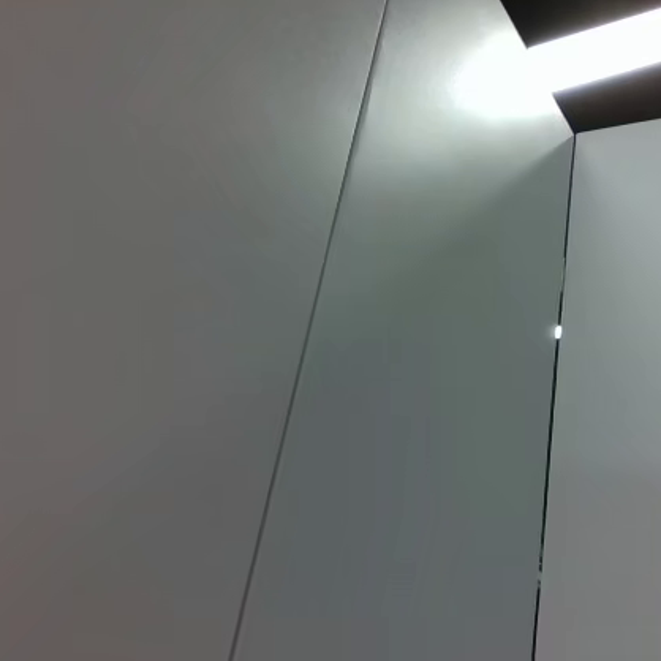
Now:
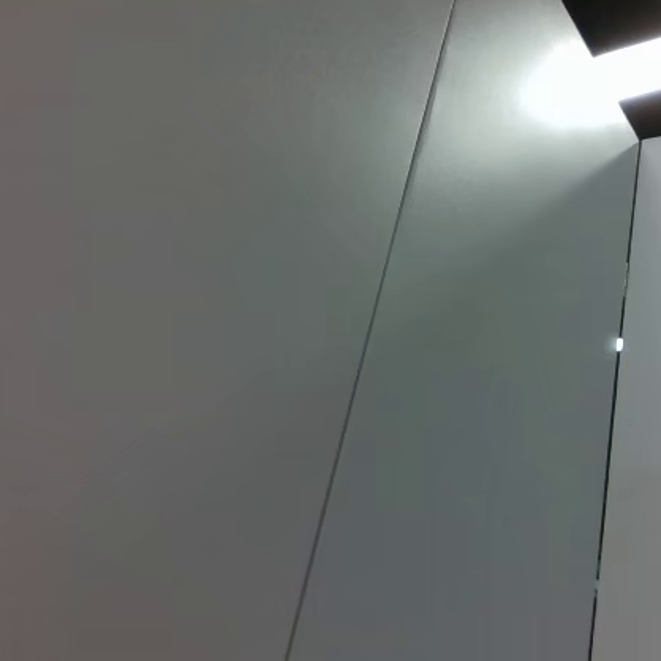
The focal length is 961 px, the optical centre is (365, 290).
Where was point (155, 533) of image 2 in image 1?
[86, 558]
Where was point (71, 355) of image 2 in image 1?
out of view
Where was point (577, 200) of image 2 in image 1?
[514, 194]
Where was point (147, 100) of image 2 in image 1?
[68, 99]
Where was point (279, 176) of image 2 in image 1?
[211, 177]
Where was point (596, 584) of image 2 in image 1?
[539, 577]
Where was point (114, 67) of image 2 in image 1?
[31, 64]
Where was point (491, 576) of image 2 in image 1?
[436, 579]
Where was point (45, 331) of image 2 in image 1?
out of view
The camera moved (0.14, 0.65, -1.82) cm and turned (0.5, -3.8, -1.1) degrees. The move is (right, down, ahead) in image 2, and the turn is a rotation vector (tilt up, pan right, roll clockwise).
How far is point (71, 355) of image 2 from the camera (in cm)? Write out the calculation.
Same point in image 1: out of view, so can't triangulate
Depth by eye: about 44.4 cm
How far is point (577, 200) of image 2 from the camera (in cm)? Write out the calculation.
Same point in image 1: (514, 194)
Lens distortion: small
With the camera's turn undone = (514, 194) rotated by (-0.5, 3.8, 1.1) degrees = (582, 205)
Shift in x = 582 - 577 = 5 px, too small to triangulate
Depth by eye: about 100.8 cm
